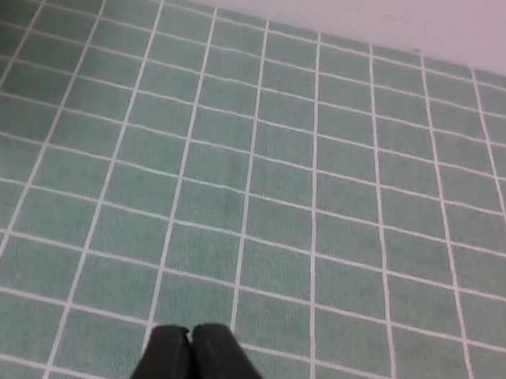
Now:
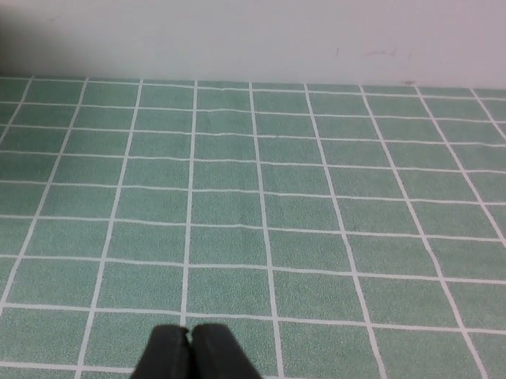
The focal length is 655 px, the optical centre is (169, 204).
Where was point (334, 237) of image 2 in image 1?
[305, 213]
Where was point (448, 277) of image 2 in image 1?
[390, 270]
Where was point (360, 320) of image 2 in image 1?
[307, 299]
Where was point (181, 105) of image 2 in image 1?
[196, 36]
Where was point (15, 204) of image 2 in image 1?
[28, 126]
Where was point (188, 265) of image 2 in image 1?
[173, 220]
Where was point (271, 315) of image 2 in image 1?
[234, 282]
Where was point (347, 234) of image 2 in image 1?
[317, 212]
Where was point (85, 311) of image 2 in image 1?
[79, 251]
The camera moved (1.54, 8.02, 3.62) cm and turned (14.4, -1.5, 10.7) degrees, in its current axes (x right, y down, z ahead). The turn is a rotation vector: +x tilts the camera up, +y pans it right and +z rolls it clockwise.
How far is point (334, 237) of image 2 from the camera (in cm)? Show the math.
In image 1: (305, 213)
Lens distortion: small
With the camera's turn undone = (305, 213) rotated by (-14.4, 1.5, -10.7) degrees = (343, 353)
Parallax in y = 353 - 237 = 116 px
Pixels from centre = 353 - 204 = 149 px
Depth = (focal length * move down - pixels from centre * move ahead) / parallax = (655 * 8.02 - 149 * 3.62) / 116 = (5253.1 - 539.38) / 116 = 4713.72 / 116 = 40.6 cm
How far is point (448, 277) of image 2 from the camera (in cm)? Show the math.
In image 1: (390, 270)
Lens distortion: small
With the camera's turn undone = (390, 270) rotated by (-14.4, 1.5, -10.7) degrees = (446, 397)
Parallax in y = 397 - 277 = 120 px
Pixels from centre = 397 - 204 = 193 px
Depth = (focal length * move down - pixels from centre * move ahead) / parallax = (655 * 8.02 - 193 * 3.62) / 120 = (5253.1 - 698.66) / 120 = 4554.44 / 120 = 38.0 cm
